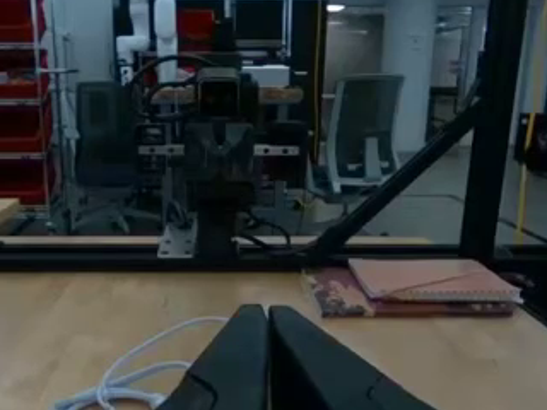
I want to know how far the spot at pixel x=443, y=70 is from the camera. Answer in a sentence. The spot at pixel x=443, y=70 lies at roughly 199.9 in from the camera.
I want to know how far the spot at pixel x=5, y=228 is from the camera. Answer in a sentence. The spot at pixel x=5, y=228 lies at roughly 47.4 in from the camera.
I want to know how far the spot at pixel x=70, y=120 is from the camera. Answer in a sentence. The spot at pixel x=70, y=120 lies at roughly 140.3 in from the camera.
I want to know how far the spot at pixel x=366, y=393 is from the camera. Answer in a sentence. The spot at pixel x=366, y=393 lies at roughly 2.7 in from the camera.
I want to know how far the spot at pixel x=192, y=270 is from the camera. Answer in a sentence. The spot at pixel x=192, y=270 lies at roughly 29.9 in from the camera.
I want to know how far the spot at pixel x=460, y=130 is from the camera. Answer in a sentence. The spot at pixel x=460, y=130 lies at roughly 29.6 in from the camera.
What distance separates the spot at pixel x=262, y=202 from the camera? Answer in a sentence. The spot at pixel x=262, y=202 has a depth from the camera of 30.4 in.
